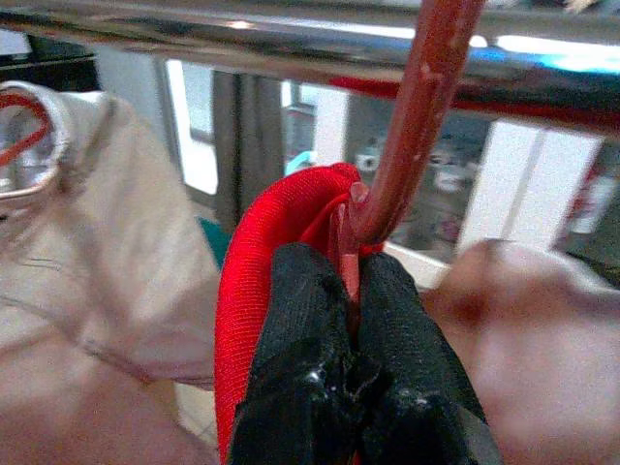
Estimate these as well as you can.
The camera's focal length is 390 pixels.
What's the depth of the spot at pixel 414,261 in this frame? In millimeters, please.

Around 695 mm.

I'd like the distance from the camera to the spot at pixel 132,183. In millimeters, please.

Roughly 377 mm.

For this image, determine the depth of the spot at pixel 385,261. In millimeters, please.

Depth: 84 mm.

